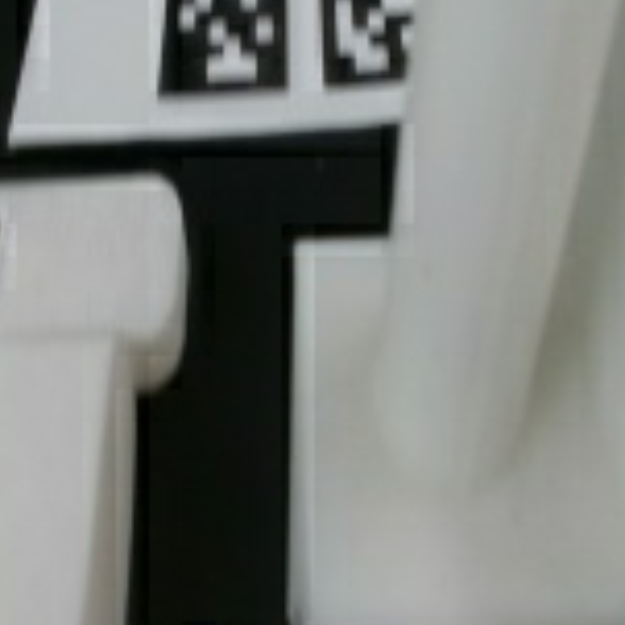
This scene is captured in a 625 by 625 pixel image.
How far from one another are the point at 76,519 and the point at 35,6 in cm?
16.5

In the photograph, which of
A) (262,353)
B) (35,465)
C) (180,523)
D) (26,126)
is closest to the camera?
(35,465)

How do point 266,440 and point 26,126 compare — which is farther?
point 26,126

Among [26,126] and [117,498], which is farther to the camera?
[26,126]

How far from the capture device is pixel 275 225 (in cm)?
21.6

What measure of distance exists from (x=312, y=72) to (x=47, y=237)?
104 mm

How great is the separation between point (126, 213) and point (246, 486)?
0.057 m

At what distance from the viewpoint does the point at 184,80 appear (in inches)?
9.65

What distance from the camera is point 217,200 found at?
0.221m

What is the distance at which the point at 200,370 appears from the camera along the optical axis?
19.4 centimetres

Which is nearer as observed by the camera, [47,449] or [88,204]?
[47,449]

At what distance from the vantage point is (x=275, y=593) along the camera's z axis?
6.58 inches

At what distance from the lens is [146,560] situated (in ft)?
0.560

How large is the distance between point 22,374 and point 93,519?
0.031m

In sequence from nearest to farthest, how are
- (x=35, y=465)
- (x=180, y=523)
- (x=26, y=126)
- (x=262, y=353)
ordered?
(x=35, y=465) → (x=180, y=523) → (x=262, y=353) → (x=26, y=126)

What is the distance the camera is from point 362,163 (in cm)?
22.7

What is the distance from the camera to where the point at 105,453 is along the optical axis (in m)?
0.153

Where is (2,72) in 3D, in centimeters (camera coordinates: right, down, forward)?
(-11.9, -5.2, 24.8)

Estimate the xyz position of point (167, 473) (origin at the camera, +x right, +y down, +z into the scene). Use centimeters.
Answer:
(-4.1, 2.5, 18.1)

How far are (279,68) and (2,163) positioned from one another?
10.1 centimetres

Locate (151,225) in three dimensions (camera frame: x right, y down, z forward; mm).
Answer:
(-47, -14, 188)

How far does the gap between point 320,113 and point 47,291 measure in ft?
0.337

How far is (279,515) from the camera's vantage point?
6.91 inches
